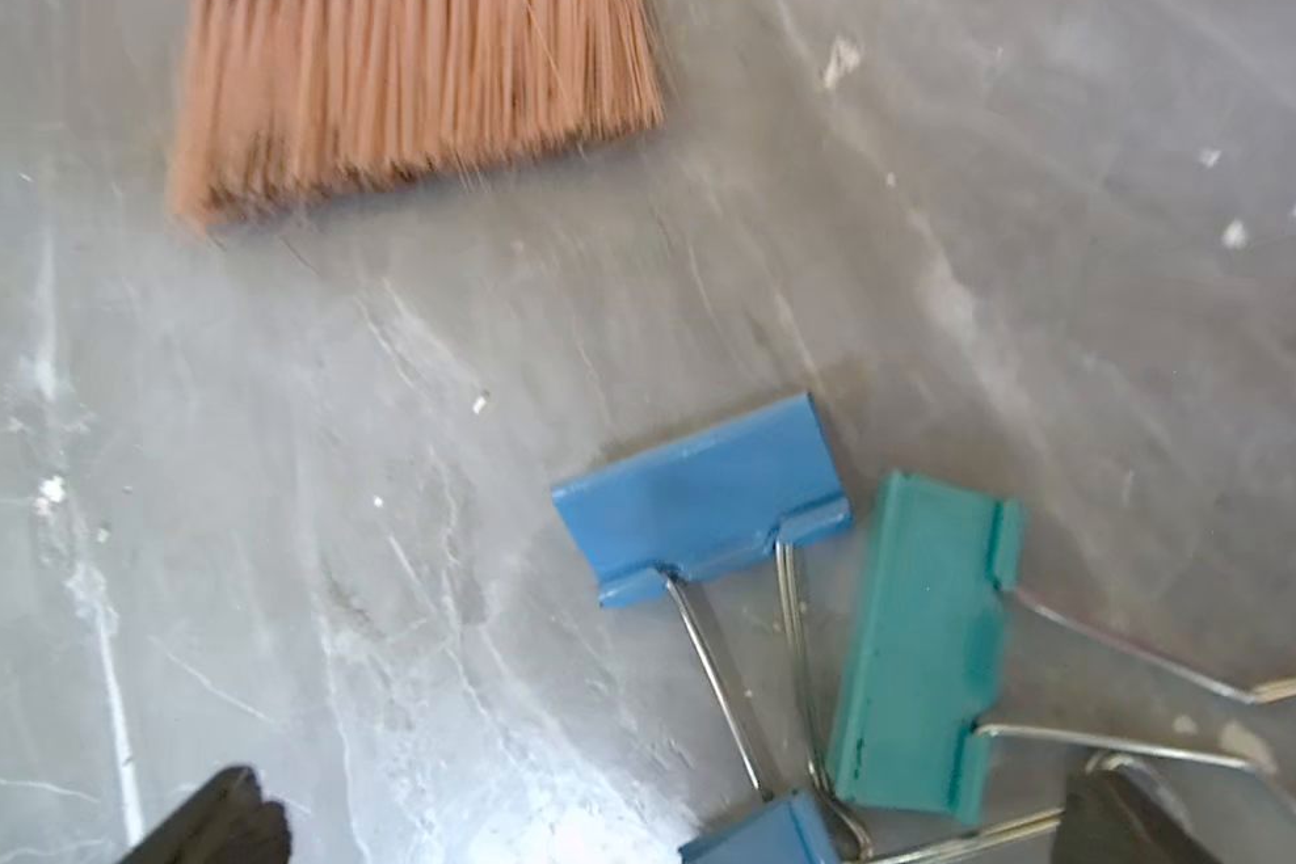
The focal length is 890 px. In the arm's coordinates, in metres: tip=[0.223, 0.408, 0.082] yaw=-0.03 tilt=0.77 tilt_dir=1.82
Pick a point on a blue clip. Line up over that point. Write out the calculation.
Blue clip: pixel (690, 508)
Spot straight below the gripper: (762, 713)
Gap right in the picture ≈ -0.011 m
Gap up in the picture ≈ 0.035 m
Picture right, in the arm's axes = (cos(yaw), sin(yaw)) = (cos(-0.03), sin(-0.03)) = (1.000, -0.030)
Picture up, in the arm's axes = (-sin(yaw), cos(yaw)) = (0.030, 1.000)
Move = gap right × picture right + gap up × picture up = -0.011 × (1.000, -0.030) + 0.035 × (0.030, 1.000) = (-0.010, 0.035) m
New position = tip + move = (0.223, 0.408) + (-0.010, 0.035) = (0.213, 0.443) m
Length of the move = √((-0.010)² + 0.035²) = 0.036 m
Lined up before the move (within 0.02 m)? 0.036 ≥ 0.02, so no
